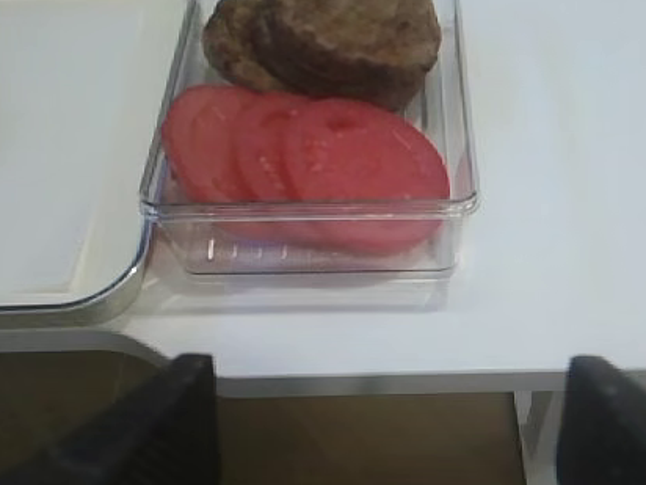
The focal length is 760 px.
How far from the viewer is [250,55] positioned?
38.8 centimetres

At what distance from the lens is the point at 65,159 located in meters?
0.402

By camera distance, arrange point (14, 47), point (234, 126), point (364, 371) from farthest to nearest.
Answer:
1. point (14, 47)
2. point (234, 126)
3. point (364, 371)

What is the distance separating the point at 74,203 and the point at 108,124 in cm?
5.3

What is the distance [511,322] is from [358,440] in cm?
82.7

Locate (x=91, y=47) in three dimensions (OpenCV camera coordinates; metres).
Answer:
(-0.130, -0.110, 0.453)

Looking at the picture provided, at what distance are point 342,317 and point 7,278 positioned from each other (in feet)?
0.504

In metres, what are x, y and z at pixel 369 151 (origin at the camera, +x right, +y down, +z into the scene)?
(0.021, -0.041, 0.346)

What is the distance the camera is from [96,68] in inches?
17.42

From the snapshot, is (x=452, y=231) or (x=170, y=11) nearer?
(x=452, y=231)

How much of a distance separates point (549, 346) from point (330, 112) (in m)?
0.145

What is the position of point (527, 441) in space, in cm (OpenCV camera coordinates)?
(28.8, 28.1, 105.7)

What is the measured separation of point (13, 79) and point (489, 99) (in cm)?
26.1

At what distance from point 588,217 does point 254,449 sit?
2.797 feet

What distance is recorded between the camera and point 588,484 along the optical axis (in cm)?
10.4

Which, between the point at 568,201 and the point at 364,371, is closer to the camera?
the point at 364,371

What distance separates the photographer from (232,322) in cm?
33.3

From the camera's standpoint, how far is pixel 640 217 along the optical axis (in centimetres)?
35.3

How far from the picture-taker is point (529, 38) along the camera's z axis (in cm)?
43.6

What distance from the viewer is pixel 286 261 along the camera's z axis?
33.8cm

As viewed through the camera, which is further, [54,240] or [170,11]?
[170,11]

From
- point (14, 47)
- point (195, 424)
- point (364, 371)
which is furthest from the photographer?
point (14, 47)

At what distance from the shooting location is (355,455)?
1.096 meters
